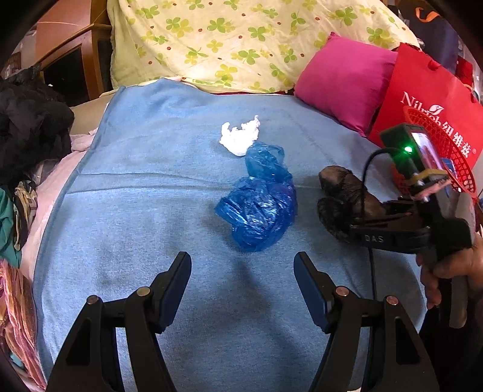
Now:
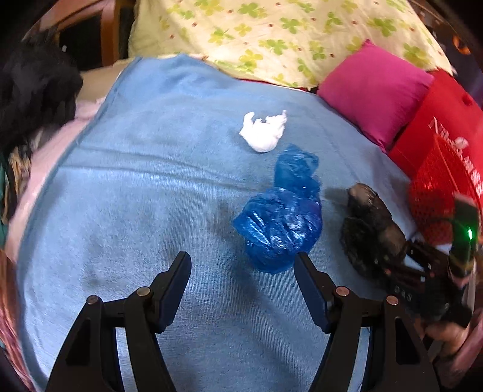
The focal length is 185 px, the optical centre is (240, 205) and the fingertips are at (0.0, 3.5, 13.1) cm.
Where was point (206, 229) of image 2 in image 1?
[198, 225]
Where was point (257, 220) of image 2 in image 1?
[233, 204]
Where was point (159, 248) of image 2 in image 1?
[160, 245]
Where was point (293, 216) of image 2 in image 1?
[263, 196]
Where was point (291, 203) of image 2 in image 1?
[260, 187]
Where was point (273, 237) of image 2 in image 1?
[248, 216]
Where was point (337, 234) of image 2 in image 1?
[316, 215]
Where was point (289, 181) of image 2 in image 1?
[259, 171]
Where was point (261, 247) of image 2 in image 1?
[241, 226]
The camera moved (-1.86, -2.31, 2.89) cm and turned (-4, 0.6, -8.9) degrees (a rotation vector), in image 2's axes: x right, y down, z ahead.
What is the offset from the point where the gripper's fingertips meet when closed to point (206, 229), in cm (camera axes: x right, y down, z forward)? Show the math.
In image 1: (198, 225)
Lens distortion: small
Corrected for the turn = (198, 225) rotated by (4, -0.6, 8.9) degrees = (195, 205)
Disparity in y = 205 - 229 = -24 px
Pixels from centre = 205 - 205 = 0 px
Depth = (focal length * move down - pixels from centre * move ahead) / disparity = (185 * (-2.31) - 0 * 2.89) / (-24) = (-427.35 - 0) / (-24) = -427.35 / (-24) = 17.8 cm
Right of the camera = (x - centre x) * depth / focal length = (206 - 240) * 17.8 / 185 = -3.3 cm
Down from the camera = (y - centre y) * depth / focal length = (229 - 205) * 17.8 / 185 = 2.3 cm
Offset = (right, down, depth) - fingertips = (-3.3, 2.3, 17.8) - (0.0, 3.5, 13.1) = (-3.3, -1.2, 4.7) cm
Would the fingertips close on that exact spot? no
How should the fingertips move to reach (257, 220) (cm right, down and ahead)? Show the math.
In image 1: (233, 204)
Lens distortion: small
Corrected for the turn = (233, 204) rotated by (4, -0.6, 8.9) degrees = (232, 190)
Disparity in y = 190 - 220 = -30 px
Pixels from centre = 190 - 205 = -15 px
Depth = (focal length * move down - pixels from centre * move ahead) / disparity = (185 * (-2.31) - (-15) * 2.89) / (-30) = (-427.35 - (-43.35)) / (-30) = -384 / (-30) = 12.8 cm
Right of the camera = (x - centre x) * depth / focal length = (257 - 240) * 12.8 / 185 = 1.2 cm
Down from the camera = (y - centre y) * depth / focal length = (220 - 205) * 12.8 / 185 = 1.0 cm
Offset = (right, down, depth) - fingertips = (1.2, 1.0, 12.8) - (0.0, 3.5, 13.1) = (1.2, -2.5, -0.3) cm
Would the fingertips close on that exact spot? no
